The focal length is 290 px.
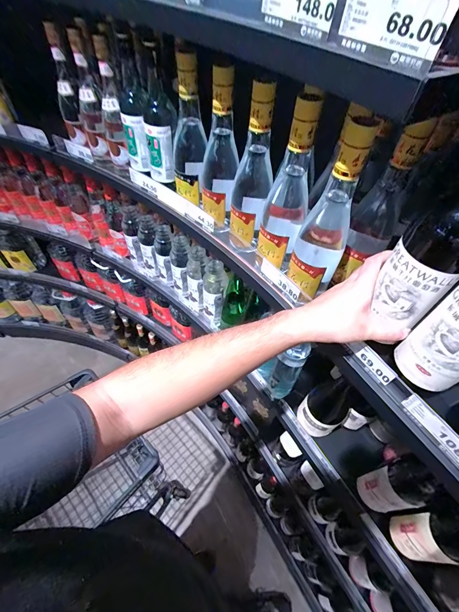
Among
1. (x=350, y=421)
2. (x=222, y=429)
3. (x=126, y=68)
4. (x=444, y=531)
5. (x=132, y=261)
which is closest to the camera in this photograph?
(x=444, y=531)

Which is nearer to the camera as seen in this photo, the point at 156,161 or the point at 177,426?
the point at 156,161

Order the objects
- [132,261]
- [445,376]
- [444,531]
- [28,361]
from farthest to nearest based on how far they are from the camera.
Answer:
[28,361]
[132,261]
[444,531]
[445,376]

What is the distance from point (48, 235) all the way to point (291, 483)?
1276mm

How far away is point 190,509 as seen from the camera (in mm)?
1325

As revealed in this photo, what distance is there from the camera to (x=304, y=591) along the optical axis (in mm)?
1133

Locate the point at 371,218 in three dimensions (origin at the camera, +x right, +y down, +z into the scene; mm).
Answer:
(209, -129, 430)

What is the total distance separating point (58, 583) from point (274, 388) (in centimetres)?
55.0

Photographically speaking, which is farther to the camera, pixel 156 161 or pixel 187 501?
pixel 187 501

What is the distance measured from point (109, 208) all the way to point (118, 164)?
0.224 m

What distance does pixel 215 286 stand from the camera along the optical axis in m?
0.759

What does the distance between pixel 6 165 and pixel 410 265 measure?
46.59 inches

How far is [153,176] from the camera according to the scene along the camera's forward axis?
65.3 cm

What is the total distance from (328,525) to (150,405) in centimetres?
79.9

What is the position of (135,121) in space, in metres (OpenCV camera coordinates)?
(-0.194, -0.379, 0.600)

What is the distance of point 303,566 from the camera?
1.048m

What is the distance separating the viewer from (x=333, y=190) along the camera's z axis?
371mm

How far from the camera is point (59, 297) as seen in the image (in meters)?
1.488

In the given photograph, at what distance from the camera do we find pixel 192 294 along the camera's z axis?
85.0 cm

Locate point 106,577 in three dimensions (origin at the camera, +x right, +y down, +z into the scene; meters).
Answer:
(-0.118, 0.263, 0.282)

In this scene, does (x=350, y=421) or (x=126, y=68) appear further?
(x=350, y=421)

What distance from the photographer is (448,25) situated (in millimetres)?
199

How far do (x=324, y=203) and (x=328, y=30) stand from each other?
17.1 centimetres
